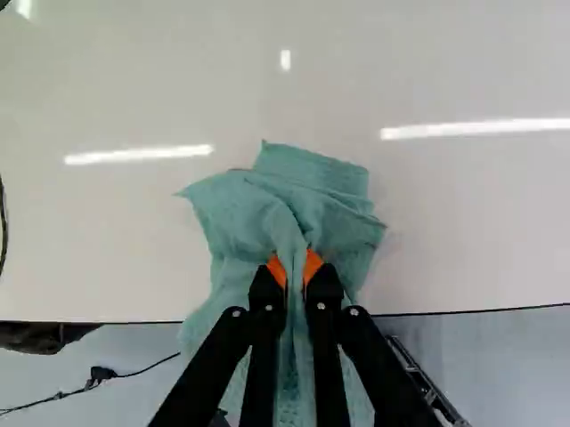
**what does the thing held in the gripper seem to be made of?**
It looks like soft woven fabric.

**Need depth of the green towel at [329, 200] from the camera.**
~17.3 cm

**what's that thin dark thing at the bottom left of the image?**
It looks like a black cable with a small dark piece attached partway along.

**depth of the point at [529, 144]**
~19.5 cm

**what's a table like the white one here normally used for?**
Holding things and working on

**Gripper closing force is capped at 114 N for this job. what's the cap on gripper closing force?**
It's capped at 114 N.

